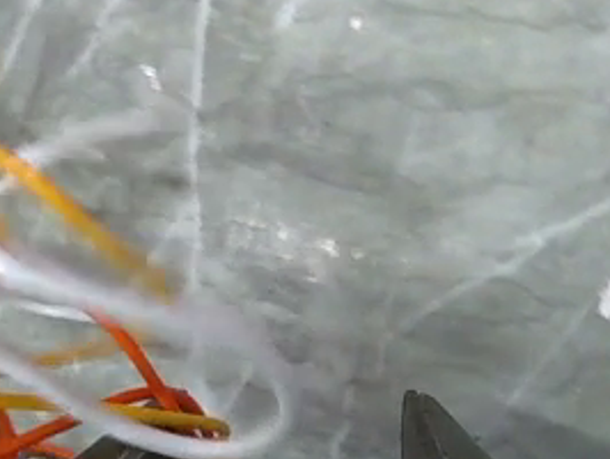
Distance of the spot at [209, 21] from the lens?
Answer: ~7 inches.
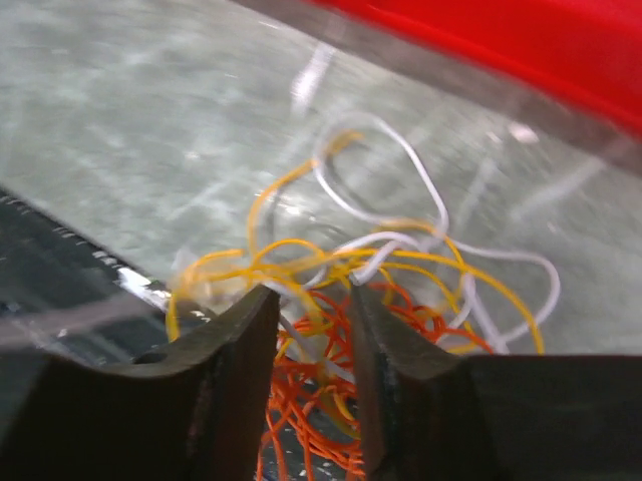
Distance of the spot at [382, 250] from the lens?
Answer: ~7 inches.
